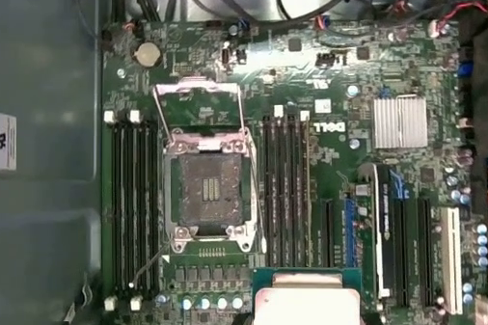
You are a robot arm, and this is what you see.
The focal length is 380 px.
Since the finned silver heatsink at (399, 122) won't move, the socket at (208, 188) must go to the right in the image to meet it.
the on-screen vertical direction for getting the finned silver heatsink at (399, 122) to the socket at (208, 188) is down
